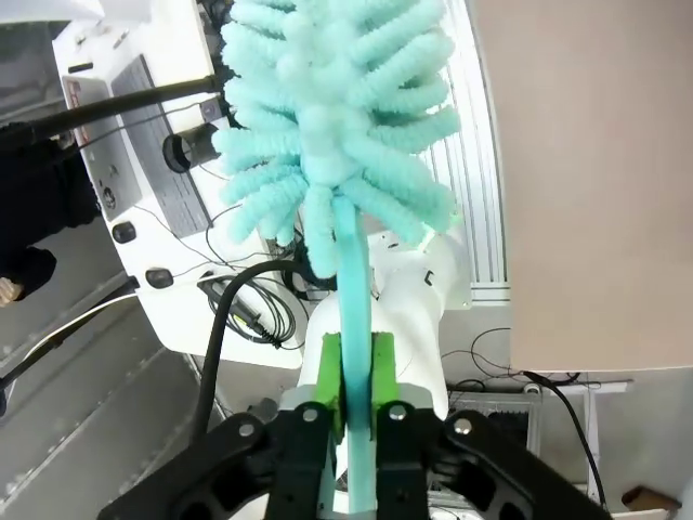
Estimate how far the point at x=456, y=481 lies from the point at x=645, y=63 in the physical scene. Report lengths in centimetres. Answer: About 59.0 centimetres.
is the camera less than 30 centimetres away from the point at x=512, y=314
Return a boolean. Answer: False
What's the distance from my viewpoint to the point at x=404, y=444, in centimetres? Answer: Maybe 9.1 centimetres.
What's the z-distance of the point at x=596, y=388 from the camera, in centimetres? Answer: Roughly 150.6 centimetres.
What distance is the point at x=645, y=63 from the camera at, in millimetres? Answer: 373 millimetres.
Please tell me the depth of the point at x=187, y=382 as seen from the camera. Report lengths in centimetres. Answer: Roughly 262.1 centimetres.
